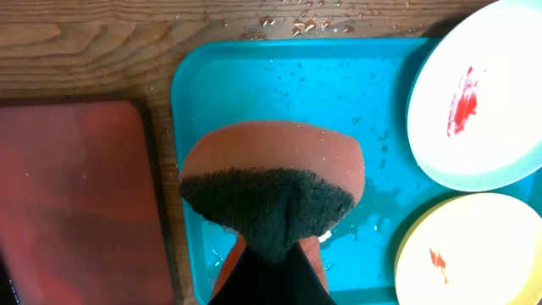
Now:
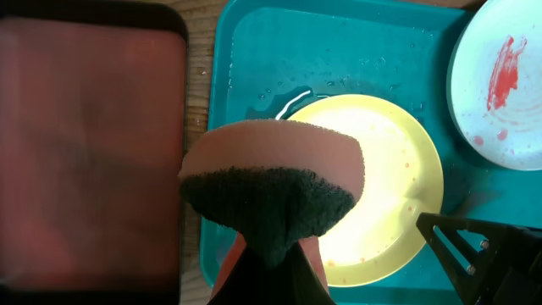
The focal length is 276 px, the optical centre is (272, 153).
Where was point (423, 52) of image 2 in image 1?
[383, 81]
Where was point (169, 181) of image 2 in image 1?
[156, 232]
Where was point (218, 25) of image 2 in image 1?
[172, 90]
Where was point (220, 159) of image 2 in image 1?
on the gripper
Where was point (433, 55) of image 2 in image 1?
[394, 83]
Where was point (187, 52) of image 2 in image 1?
[147, 115]
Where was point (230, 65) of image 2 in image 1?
[193, 119]
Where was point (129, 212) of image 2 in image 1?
[126, 260]
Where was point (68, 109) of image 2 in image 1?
[48, 184]
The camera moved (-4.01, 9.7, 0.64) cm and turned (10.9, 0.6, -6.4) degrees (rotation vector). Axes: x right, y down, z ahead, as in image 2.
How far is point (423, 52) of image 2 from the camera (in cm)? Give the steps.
Same point in image 1: (383, 81)
Lens distortion: small
Without the rotation = (383, 81) rotated by (-10.9, -0.6, 6.4) degrees = (381, 147)
Disparity in y = 147 - 52 = 95 px
Pixels from centre = 147 - 153 = -6 px
Depth = (focal length * move down - pixels from centre * move ahead) / disparity = (276 * 9.7 - (-6) * 0.64) / 95 = (2677.2 - (-3.84)) / 95 = 2681.04 / 95 = 28.2 cm
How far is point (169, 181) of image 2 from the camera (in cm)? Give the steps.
Same point in image 1: (156, 232)
Lens distortion: small
Without the rotation = (156, 232) rotated by (-10.9, -0.6, 6.4) degrees = (132, 278)
Disparity in y = 278 - 181 = 97 px
Pixels from centre = 278 - 153 = 125 px
Depth = (focal length * move down - pixels from centre * move ahead) / disparity = (276 * 9.7 - 125 * 0.64) / 97 = (2677.2 - 80) / 97 = 2597.2 / 97 = 26.8 cm
